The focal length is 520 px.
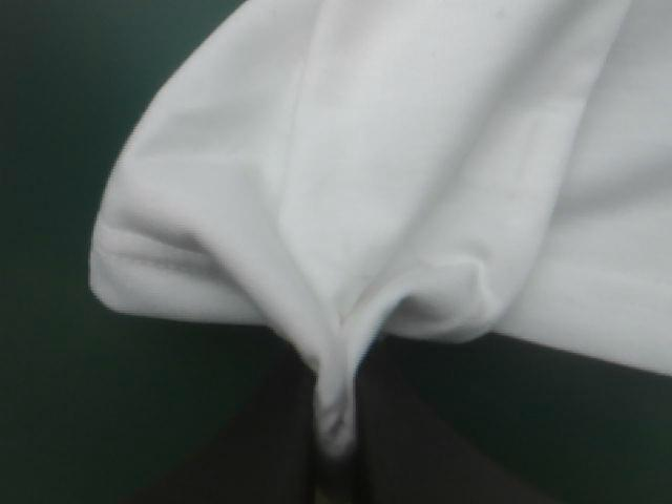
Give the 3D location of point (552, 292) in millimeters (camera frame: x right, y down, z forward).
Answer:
(50, 15, 118)

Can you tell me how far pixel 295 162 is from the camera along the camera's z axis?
119mm

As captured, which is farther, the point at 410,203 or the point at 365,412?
the point at 410,203

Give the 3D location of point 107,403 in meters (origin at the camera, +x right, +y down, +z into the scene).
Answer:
(-0.063, 0.050, 0.147)

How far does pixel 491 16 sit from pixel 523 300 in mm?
63

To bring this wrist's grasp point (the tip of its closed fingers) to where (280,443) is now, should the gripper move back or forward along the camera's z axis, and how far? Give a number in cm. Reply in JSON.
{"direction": "back", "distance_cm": 4.8}

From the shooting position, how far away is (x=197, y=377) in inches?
5.67

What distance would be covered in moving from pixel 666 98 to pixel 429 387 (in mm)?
86

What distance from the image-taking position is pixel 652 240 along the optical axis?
0.383 feet

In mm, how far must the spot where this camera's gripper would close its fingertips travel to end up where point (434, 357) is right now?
26

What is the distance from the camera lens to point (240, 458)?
0.223 ft

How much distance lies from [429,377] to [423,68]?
0.246ft

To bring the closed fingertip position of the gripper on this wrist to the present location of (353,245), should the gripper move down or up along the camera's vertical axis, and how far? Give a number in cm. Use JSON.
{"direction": "up", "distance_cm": 2.7}

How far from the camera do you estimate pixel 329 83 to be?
0.119m

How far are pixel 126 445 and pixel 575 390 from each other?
0.393 ft

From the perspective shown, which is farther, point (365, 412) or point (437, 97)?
point (437, 97)

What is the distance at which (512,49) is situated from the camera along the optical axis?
0.365ft

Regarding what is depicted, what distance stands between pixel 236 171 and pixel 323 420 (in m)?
0.057

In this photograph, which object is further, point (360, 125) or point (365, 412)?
point (360, 125)

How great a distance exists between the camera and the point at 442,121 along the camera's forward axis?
115 millimetres

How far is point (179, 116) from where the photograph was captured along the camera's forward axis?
0.116m

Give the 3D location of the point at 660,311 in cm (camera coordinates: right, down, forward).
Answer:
(7.2, 1.9, 11.5)

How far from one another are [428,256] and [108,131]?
0.098 meters

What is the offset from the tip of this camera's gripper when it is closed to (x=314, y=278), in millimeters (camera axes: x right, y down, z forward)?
(-5, -20, -10)

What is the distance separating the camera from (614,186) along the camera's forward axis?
4.56 inches
